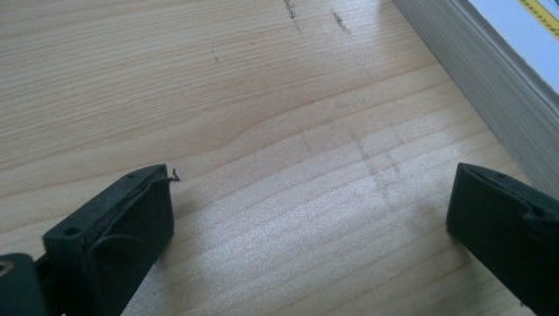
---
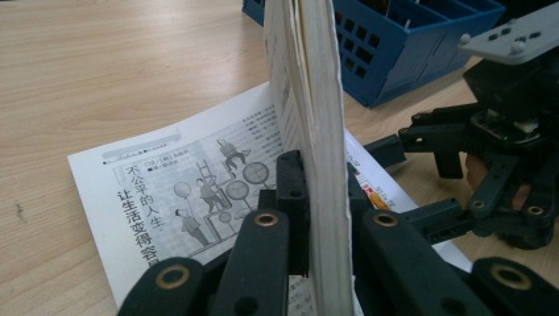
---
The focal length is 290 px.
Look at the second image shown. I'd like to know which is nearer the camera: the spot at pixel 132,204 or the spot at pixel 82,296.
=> spot at pixel 82,296
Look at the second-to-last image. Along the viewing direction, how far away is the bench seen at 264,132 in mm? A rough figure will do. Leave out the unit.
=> 115
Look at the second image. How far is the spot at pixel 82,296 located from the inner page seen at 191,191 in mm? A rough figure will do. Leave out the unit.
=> 83
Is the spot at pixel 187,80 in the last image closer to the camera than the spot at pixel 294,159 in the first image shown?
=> No
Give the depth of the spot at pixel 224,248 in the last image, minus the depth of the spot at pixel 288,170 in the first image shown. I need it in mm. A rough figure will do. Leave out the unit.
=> 71
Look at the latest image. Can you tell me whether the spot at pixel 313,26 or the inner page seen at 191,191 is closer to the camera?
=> spot at pixel 313,26
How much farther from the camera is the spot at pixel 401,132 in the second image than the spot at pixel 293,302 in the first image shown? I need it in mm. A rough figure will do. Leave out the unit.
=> 146
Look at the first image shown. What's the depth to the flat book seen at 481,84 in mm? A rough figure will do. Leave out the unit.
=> 113
